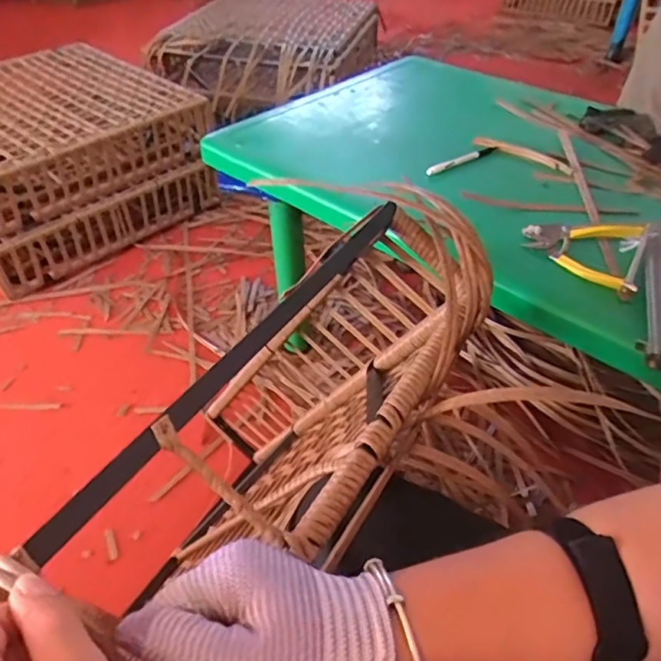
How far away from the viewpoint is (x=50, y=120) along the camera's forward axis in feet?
4.69

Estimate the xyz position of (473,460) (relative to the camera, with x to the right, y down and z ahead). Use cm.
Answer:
(25.9, 23.5, 101.2)

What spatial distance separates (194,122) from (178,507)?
1.08 m

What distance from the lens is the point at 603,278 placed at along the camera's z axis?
59.1cm

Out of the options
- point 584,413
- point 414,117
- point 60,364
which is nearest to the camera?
point 414,117

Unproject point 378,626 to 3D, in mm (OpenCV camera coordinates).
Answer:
(22, 136, 259)

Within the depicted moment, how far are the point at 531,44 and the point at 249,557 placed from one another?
2.20 metres

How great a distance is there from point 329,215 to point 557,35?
5.338 ft

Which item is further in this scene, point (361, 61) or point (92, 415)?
point (361, 61)

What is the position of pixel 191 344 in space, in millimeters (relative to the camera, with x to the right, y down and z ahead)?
(-313, 31, 1272)

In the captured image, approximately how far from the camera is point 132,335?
4.299 feet

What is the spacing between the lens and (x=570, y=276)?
623 mm

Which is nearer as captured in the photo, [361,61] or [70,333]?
[70,333]

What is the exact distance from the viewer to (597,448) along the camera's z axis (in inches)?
38.71

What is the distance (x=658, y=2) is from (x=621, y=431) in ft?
3.06

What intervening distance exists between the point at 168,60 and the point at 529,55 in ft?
4.13

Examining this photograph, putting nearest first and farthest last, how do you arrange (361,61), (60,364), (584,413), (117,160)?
1. (584,413)
2. (60,364)
3. (117,160)
4. (361,61)

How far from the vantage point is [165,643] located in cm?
24.1

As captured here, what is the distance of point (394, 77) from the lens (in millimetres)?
1118

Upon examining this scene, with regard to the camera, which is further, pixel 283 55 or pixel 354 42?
pixel 354 42

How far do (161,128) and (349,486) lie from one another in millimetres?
1321

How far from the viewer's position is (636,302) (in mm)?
574

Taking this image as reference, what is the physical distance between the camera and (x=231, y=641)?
0.24 meters
